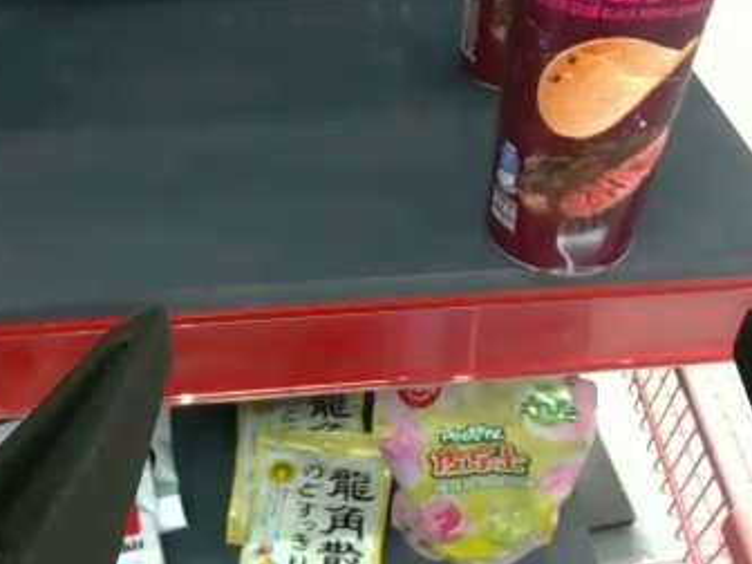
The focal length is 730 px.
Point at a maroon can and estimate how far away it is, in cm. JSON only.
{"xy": [612, 12], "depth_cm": 22.8}
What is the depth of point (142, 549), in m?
0.64
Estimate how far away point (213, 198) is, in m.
0.34
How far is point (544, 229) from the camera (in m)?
0.29
